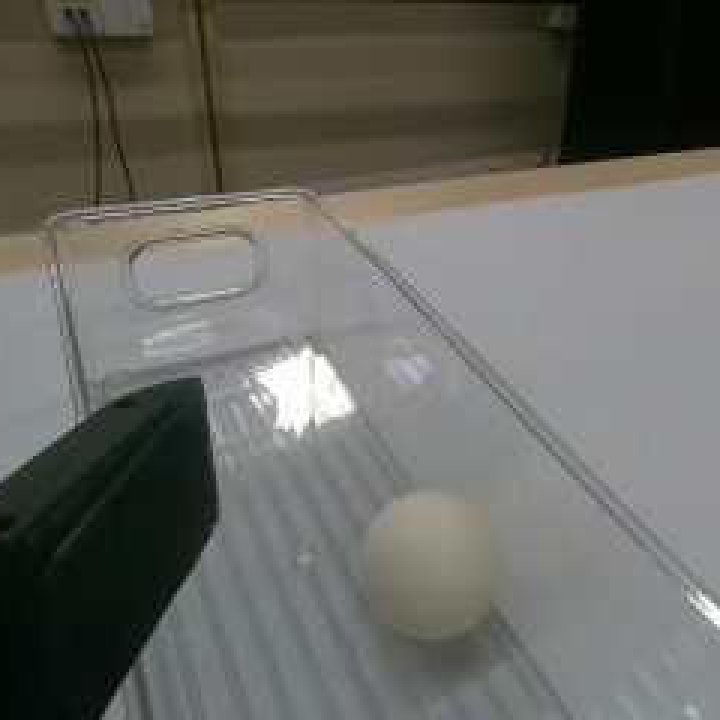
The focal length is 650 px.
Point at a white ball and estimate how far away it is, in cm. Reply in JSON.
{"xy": [427, 547], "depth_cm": 17.3}
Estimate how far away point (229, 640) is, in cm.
18.8
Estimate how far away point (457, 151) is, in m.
1.754
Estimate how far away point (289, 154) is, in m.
1.525
